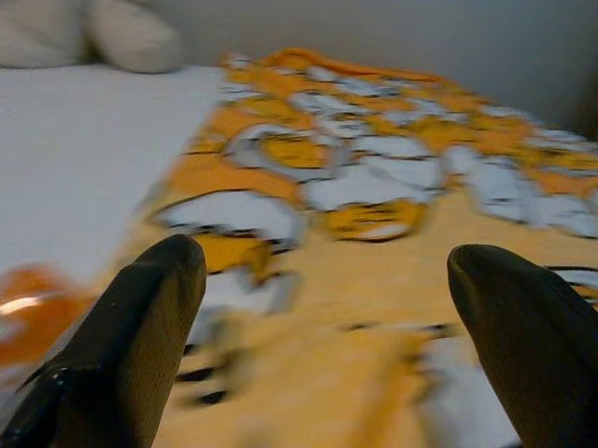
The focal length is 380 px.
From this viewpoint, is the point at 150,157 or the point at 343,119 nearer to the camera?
the point at 150,157

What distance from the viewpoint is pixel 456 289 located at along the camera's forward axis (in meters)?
0.103

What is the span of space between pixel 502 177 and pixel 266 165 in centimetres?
32.9

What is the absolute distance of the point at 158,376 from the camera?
7.2 centimetres

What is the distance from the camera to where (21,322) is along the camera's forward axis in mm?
212

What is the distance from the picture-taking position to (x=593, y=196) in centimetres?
52.2

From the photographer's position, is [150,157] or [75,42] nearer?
[150,157]

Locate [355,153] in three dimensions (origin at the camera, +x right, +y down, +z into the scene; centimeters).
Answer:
(8.8, -10.6, 58.2)

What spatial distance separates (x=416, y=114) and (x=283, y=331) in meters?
0.718

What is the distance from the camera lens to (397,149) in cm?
61.8

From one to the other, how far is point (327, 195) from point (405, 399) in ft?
0.951

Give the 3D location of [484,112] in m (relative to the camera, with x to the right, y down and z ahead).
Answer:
(0.442, -0.262, 0.892)

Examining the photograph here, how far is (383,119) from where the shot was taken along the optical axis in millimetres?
769

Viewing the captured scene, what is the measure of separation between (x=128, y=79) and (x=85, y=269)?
66.3 centimetres

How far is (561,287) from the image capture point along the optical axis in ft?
0.239

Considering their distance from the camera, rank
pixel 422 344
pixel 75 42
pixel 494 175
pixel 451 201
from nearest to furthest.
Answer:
pixel 422 344, pixel 451 201, pixel 494 175, pixel 75 42

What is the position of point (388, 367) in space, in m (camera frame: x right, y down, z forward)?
(0.052, 0.084, 0.218)

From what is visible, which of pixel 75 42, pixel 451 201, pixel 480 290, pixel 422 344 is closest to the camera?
pixel 480 290

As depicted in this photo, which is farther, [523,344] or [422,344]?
[422,344]

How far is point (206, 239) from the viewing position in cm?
35.1

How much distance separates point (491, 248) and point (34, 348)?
239 millimetres

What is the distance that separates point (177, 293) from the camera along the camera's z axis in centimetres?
8.3
